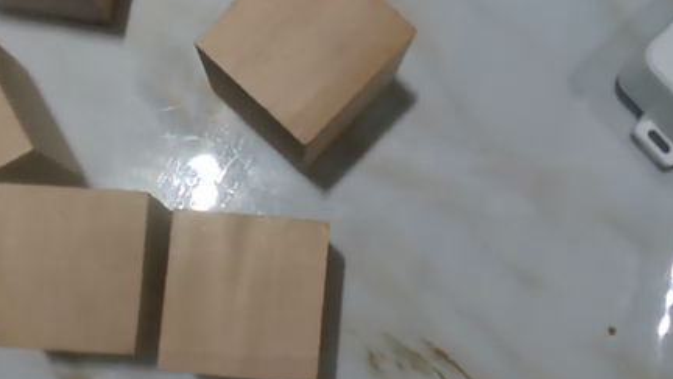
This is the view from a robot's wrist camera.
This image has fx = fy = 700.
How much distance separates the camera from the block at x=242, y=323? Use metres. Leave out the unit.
0.257
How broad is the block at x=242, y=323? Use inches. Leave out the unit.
2.3
